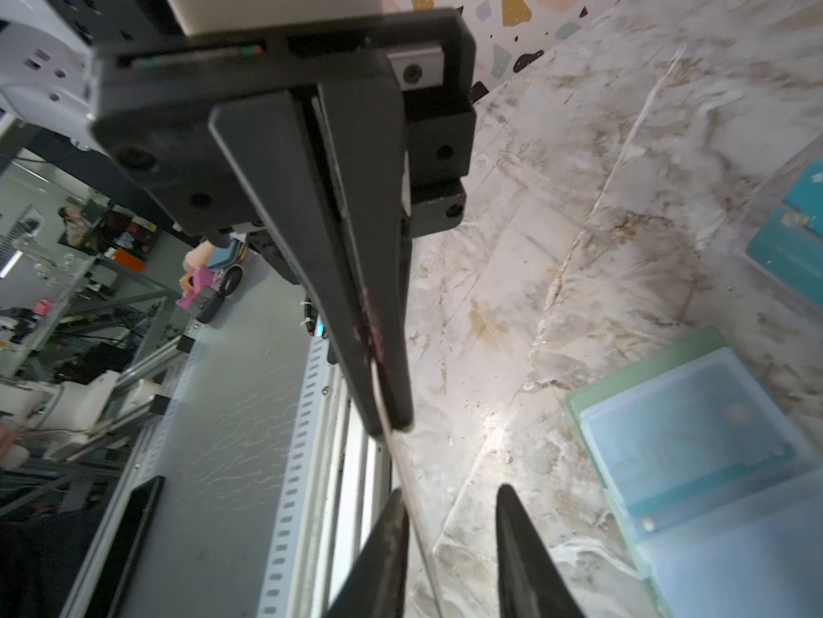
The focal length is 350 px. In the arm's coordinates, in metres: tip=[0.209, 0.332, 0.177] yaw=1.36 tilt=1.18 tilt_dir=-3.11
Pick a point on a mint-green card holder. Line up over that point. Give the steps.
Mint-green card holder: pixel (713, 460)
Where the gripper would land: (587, 545)
Gap right in the picture ≈ 0.077 m
Gap up in the picture ≈ 0.031 m
Picture right, in the arm's axes = (cos(yaw), sin(yaw)) = (cos(1.36), sin(1.36)) = (0.209, 0.978)
Picture up, in the arm's axes = (-sin(yaw), cos(yaw)) = (-0.978, 0.209)
Move = gap right · picture right + gap up · picture up = 0.077 · (0.209, 0.978) + 0.031 · (-0.978, 0.209) = (-0.014, 0.082) m
Goal = tip + move = (0.209, 0.332) + (-0.014, 0.082) = (0.195, 0.414) m
Length of the move = √((-0.014)² + 0.082²) = 0.083 m
Lined up to begin with (within 0.02 m)? 0.083 ≥ 0.02, so no
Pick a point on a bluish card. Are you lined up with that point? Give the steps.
Bluish card: pixel (682, 445)
Where the gripper would land: (587, 545)
Gap right in the picture ≈ 0.065 m
Gap up in the picture ≈ 0.040 m
Picture right, in the arm's axes = (cos(yaw), sin(yaw)) = (cos(1.36), sin(1.36)) = (0.209, 0.978)
Picture up, in the arm's axes = (-sin(yaw), cos(yaw)) = (-0.978, 0.209)
Move = gap right · picture right + gap up · picture up = 0.065 · (0.209, 0.978) + 0.040 · (-0.978, 0.209) = (-0.026, 0.072) m
Goal = tip + move = (0.209, 0.332) + (-0.026, 0.072) = (0.183, 0.404) m
Length of the move = √((-0.026)² + 0.072²) = 0.077 m
Lined up (within 0.02 m)? 0.077 ≥ 0.02, so no
